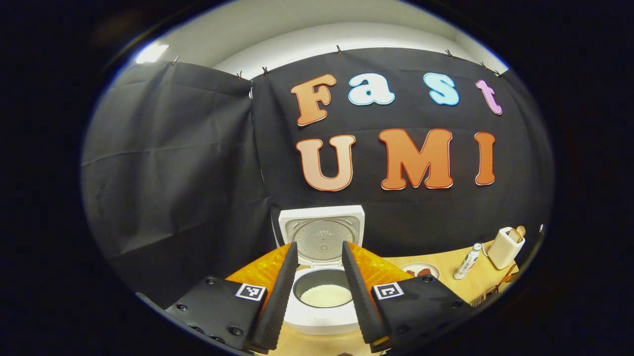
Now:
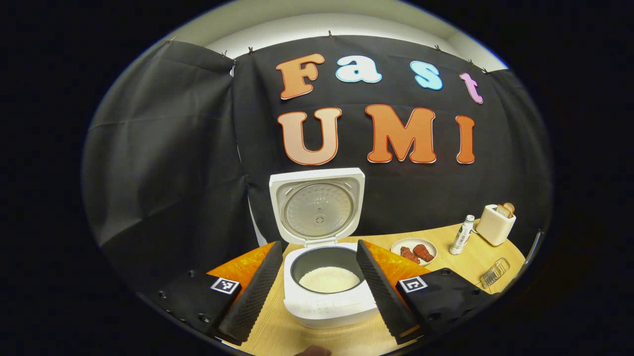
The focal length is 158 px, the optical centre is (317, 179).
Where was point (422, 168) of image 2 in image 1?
[437, 193]
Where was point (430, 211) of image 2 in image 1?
[444, 235]
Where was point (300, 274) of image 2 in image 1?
[302, 290]
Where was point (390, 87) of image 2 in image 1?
[403, 108]
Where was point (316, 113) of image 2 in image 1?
[331, 141]
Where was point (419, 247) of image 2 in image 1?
[424, 272]
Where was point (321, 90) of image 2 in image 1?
[335, 115]
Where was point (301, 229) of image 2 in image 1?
[308, 254]
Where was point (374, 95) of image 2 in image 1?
[388, 118]
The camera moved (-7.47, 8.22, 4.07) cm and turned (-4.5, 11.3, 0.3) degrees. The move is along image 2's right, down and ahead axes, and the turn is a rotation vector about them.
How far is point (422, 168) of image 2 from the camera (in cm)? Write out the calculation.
Same point in image 1: (437, 193)
Lens distortion: too large to triangulate
Estimated depth ≈ 64.9 cm
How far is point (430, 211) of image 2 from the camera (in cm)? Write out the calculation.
Same point in image 1: (444, 235)
Lens distortion: too large to triangulate
Estimated depth ≈ 67.7 cm
